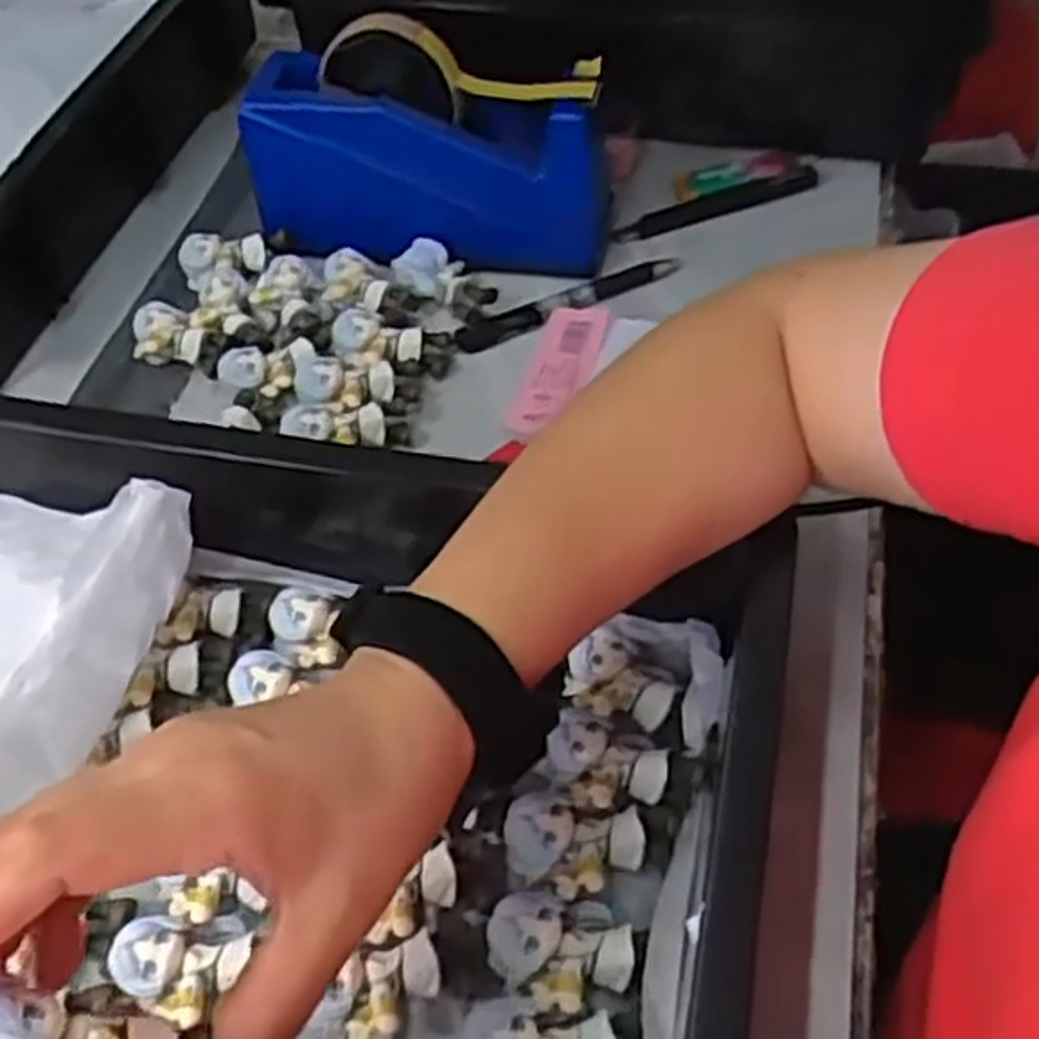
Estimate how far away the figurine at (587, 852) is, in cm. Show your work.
Opposite edges: (503, 838), (667, 859)
Actual span parallel to the image plane ≈ 6.2 cm
Span in the image = √((667 − 503)² + (859 − 838)²) = 165 px
Focal length ≈ 1100 px
Depth = focal length × actual span / span in the image = 1100 × 6.2 / 165 = 41.3 cm
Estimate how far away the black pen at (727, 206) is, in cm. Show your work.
Opposite edges: (611, 237), (818, 173)
Actual span parallel to the image plane ≈ 12.4 cm
Span in the image = √((818 − 611)² + (237 − 173)²) = 217 px
Depth = focal length × actual span / span in the image = 1100 × 12.4 / 217 = 62.9 cm
